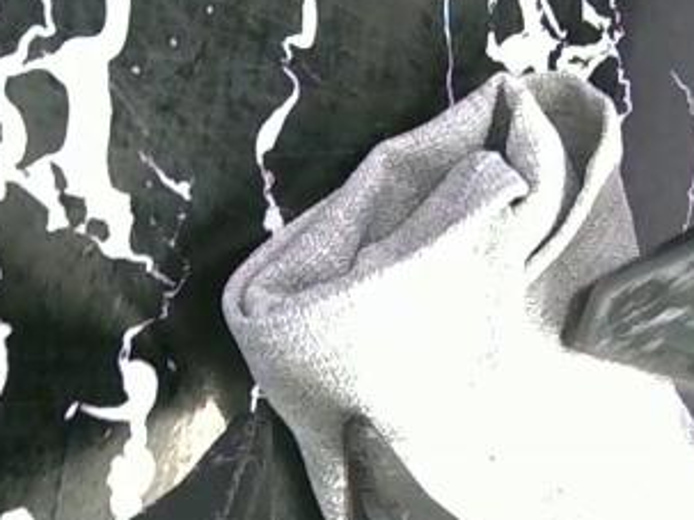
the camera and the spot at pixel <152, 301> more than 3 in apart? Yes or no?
Yes.
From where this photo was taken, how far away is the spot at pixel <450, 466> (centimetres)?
16 cm.
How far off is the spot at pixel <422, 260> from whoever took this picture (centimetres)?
14 cm.
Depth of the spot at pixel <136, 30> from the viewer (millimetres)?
143 mm.
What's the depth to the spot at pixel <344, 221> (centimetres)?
16 cm.
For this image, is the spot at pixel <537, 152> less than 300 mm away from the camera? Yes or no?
Yes.
